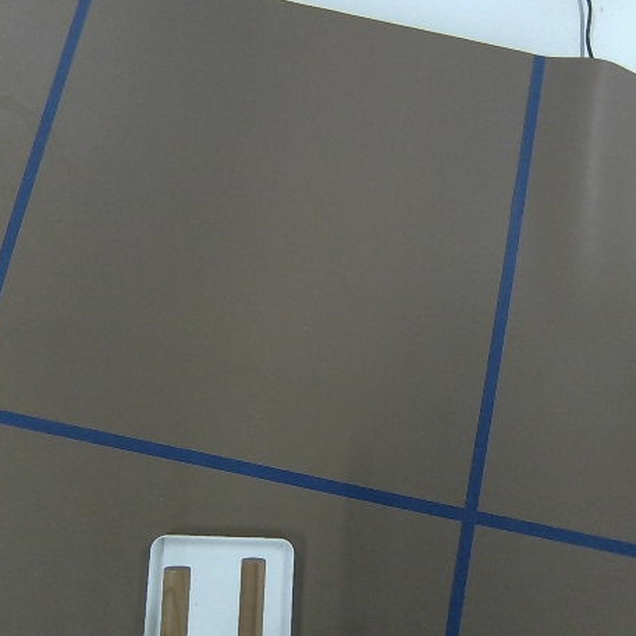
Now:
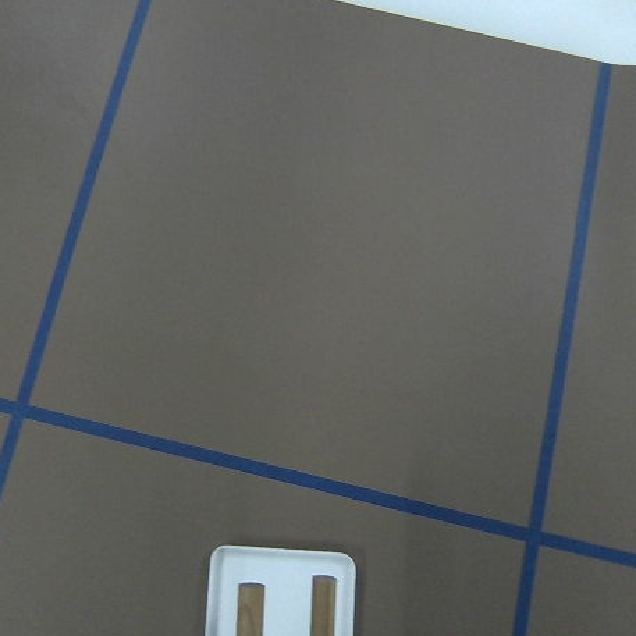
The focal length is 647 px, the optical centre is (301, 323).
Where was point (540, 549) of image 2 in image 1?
[476, 528]
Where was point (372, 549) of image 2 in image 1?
[312, 533]
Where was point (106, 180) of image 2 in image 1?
[45, 177]
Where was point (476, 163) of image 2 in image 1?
[411, 154]
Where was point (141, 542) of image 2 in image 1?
[83, 534]
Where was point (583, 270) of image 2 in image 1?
[516, 257]
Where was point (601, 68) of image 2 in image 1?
[535, 61]
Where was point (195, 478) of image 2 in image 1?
[136, 469]
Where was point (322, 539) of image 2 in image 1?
[262, 526]
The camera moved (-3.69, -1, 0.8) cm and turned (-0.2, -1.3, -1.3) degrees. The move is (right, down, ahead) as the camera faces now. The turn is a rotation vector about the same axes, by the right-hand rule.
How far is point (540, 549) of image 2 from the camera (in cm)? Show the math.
Match in image 1: (476, 528)
Lens distortion: small
Corrected for the turn = (476, 528) rotated by (0.2, 1.3, 1.3) degrees = (487, 531)
Shift in x = 487 - 540 = -53 px
Pixels from centre = 487 - 301 = 186 px
Depth = (focal length * move right - pixels from centre * move ahead) / shift = (647 * (-3.69) - 186 * 0.8) / (-53) = (-2387.43 - 148.8) / (-53) = -2536.23 / (-53) = 47.9 cm
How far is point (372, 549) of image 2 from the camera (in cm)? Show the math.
Match in image 1: (312, 533)
Lens distortion: small
Corrected for the turn = (312, 533) rotated by (0.2, 1.3, 1.3) degrees = (322, 531)
Shift in x = 322 - 372 = -50 px
Pixels from centre = 322 - 301 = 21 px
Depth = (focal length * move right - pixels from centre * move ahead) / shift = (647 * (-3.69) - 21 * 0.8) / (-50) = (-2387.43 - 16.8) / (-50) = -2404.23 / (-50) = 48.1 cm
